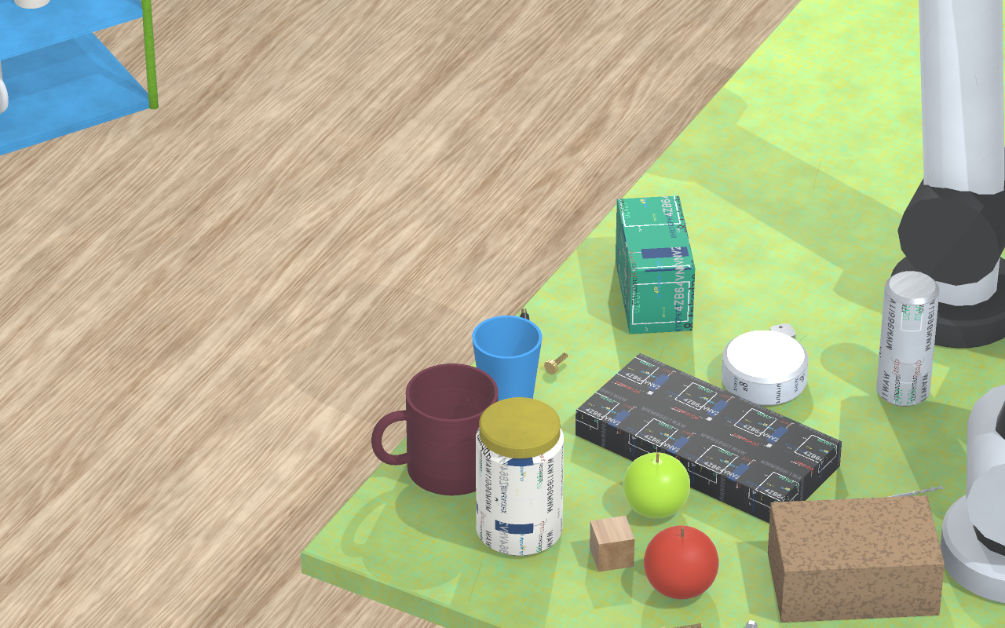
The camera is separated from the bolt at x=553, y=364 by 12 feet.
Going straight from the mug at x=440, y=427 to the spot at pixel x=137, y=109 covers 6 feet.
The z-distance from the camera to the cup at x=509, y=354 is 12 feet.
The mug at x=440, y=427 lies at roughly 11 feet from the camera.
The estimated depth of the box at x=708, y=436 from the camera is 11 feet.
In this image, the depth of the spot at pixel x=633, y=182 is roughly 16 feet.
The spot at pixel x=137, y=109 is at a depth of 17 feet.
